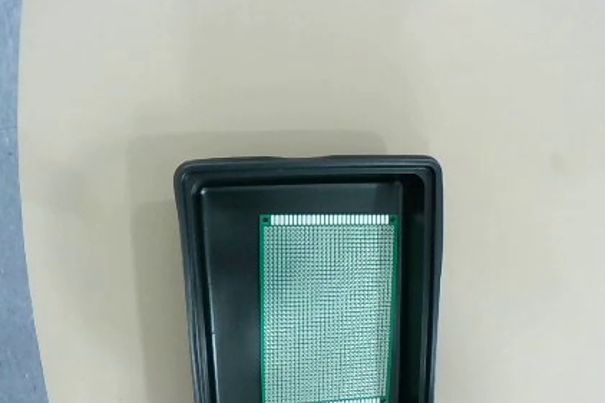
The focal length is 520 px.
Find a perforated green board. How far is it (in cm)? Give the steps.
Location: (327, 267)
Edge pixels: (261, 314), (394, 314)
Size in pixels = 394 − 261 = 133 px
Physical size ≈ 7.9 cm
Distance = focal length × physical size / size in pixels = 520 × 7.9 / 133 = 30.9 cm
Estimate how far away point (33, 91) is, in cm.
24.7
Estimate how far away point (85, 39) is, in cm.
24.7
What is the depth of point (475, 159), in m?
0.297
